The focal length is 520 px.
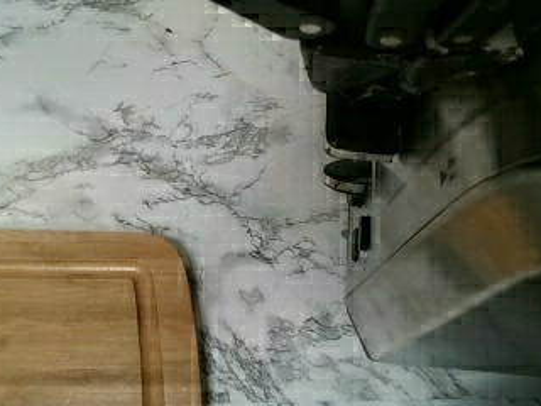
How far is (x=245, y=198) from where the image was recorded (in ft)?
0.973

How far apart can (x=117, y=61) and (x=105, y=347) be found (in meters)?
0.177

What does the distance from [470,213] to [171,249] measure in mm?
163

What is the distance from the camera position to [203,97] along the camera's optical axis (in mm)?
321

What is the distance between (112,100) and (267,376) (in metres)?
0.183

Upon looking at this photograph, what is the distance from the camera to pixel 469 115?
0.141 metres

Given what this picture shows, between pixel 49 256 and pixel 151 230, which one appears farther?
pixel 151 230

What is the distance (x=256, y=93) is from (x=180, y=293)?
0.450ft

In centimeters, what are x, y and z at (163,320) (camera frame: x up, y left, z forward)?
(-5.6, 5.1, 24.8)

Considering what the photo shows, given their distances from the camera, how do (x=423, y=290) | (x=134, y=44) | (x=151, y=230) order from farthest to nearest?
(x=134, y=44)
(x=151, y=230)
(x=423, y=290)

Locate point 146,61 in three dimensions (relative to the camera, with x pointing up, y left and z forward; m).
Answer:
(0.089, 0.078, 0.327)

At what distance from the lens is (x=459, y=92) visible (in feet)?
0.483

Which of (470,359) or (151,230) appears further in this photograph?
(151,230)

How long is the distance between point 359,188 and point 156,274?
107 millimetres

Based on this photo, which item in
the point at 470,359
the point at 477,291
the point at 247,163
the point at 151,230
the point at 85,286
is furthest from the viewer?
the point at 247,163

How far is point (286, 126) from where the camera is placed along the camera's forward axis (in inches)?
12.51

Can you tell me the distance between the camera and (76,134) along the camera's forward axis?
304 millimetres

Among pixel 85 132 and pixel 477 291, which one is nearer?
pixel 477 291

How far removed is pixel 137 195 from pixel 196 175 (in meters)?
0.035

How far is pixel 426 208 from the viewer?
0.159 metres

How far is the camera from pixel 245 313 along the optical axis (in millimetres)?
271

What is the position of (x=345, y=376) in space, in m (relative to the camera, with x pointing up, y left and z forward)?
(-0.087, -0.038, 0.262)

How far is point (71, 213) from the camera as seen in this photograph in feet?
0.932
